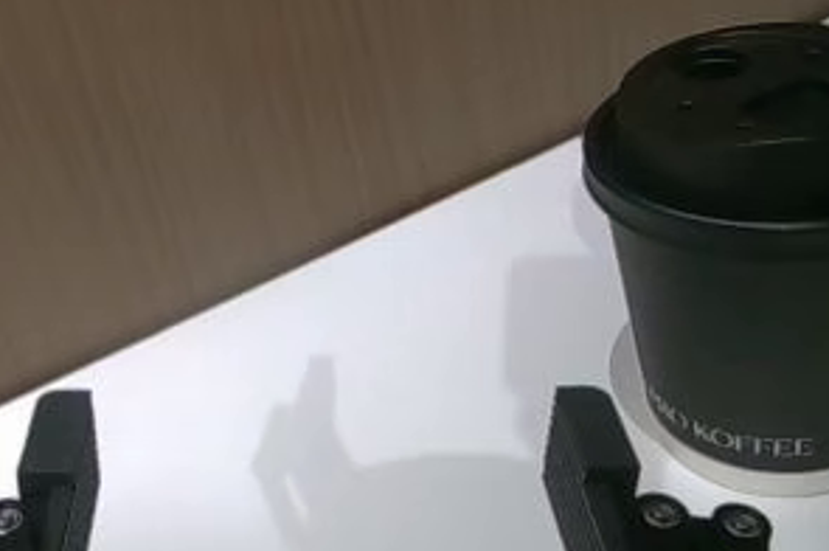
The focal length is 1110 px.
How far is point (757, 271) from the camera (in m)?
0.23
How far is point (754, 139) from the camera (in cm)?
22.9
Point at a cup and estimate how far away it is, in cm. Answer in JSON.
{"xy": [782, 170], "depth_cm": 22.5}
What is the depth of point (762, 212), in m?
0.23
